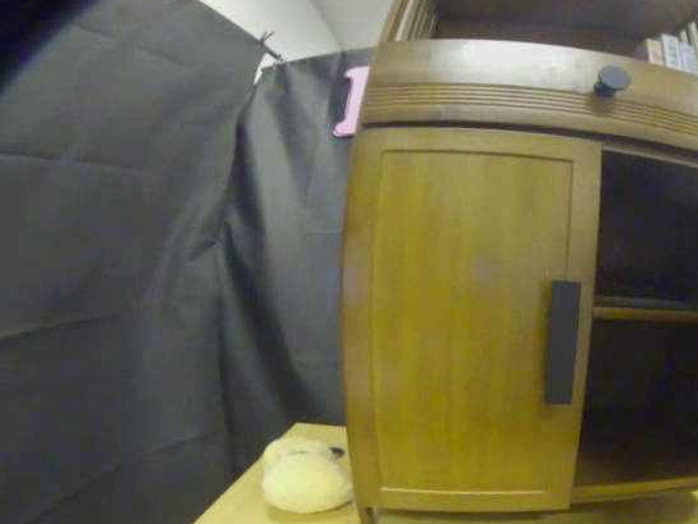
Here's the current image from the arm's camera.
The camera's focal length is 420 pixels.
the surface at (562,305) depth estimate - 38.4cm.
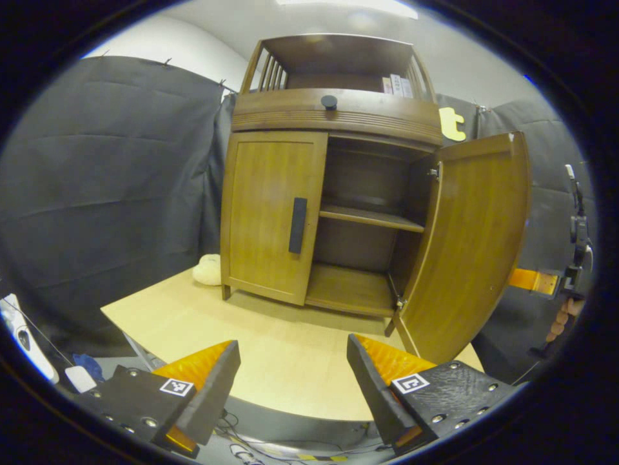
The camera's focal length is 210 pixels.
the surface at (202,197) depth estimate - 124.8cm.
